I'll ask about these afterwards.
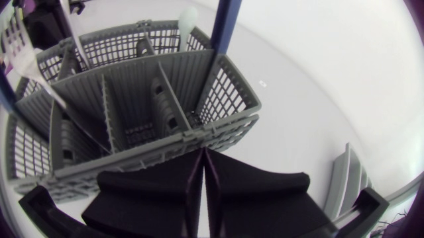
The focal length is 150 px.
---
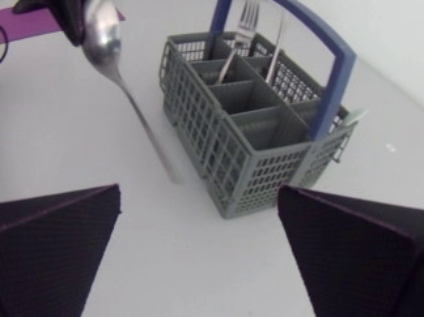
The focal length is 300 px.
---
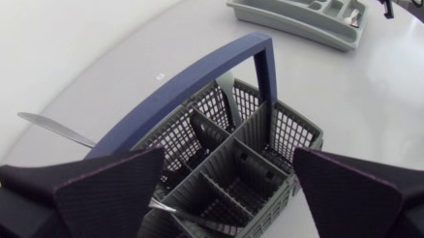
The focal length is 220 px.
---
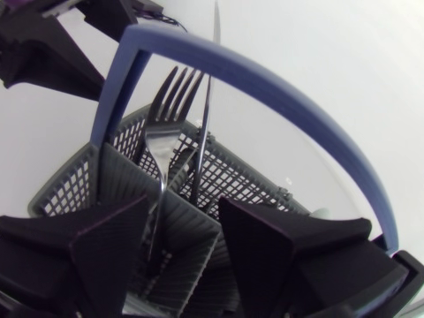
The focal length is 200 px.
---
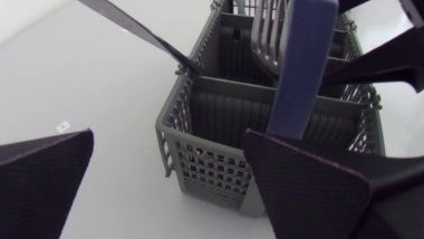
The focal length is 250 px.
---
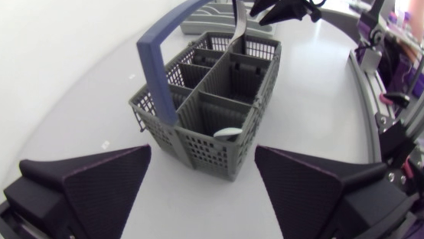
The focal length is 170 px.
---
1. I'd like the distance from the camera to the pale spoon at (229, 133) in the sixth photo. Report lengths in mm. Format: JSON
{"value_mm": 146}
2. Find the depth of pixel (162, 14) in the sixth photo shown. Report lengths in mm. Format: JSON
{"value_mm": 822}
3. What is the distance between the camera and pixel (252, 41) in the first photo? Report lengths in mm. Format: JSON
{"value_mm": 465}
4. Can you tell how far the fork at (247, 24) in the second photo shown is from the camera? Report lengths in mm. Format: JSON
{"value_mm": 343}
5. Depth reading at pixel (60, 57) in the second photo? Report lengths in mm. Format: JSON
{"value_mm": 492}
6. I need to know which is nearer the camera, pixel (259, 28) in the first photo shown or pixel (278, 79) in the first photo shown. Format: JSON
{"value": "pixel (278, 79) in the first photo shown"}
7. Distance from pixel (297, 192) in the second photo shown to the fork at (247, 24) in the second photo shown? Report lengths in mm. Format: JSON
{"value_mm": 306}
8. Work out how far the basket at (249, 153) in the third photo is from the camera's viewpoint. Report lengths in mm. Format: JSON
{"value_mm": 221}
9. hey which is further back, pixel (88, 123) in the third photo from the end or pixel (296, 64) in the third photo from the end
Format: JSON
{"value": "pixel (296, 64) in the third photo from the end"}
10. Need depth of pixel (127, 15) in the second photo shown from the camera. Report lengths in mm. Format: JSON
{"value_mm": 664}
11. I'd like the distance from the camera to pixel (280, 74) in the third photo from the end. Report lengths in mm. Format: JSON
{"value_mm": 617}
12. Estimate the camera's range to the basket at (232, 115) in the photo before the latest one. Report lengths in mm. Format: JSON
{"value_mm": 212}
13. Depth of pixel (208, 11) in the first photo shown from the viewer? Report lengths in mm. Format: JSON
{"value_mm": 555}
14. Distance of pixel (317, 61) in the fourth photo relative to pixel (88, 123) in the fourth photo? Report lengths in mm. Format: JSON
{"value_mm": 641}
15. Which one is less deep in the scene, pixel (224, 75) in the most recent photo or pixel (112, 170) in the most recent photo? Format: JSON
{"value": "pixel (112, 170) in the most recent photo"}
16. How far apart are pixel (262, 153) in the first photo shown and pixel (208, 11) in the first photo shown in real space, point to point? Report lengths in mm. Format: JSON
{"value_mm": 609}
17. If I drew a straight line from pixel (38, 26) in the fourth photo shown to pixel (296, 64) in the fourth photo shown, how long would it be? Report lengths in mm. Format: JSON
{"value_mm": 676}
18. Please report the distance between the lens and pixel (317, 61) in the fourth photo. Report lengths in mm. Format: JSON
{"value_mm": 520}
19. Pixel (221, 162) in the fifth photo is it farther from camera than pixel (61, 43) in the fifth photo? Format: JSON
{"value": false}
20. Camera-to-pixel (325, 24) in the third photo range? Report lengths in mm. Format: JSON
{"value_mm": 465}
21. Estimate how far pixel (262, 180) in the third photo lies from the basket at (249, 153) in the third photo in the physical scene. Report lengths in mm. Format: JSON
{"value_mm": 41}
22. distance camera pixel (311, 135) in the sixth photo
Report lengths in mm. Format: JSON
{"value_mm": 275}
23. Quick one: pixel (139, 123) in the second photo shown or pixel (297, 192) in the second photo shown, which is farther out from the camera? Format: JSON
{"value": "pixel (139, 123) in the second photo shown"}
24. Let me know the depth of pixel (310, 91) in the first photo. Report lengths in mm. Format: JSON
{"value_mm": 401}
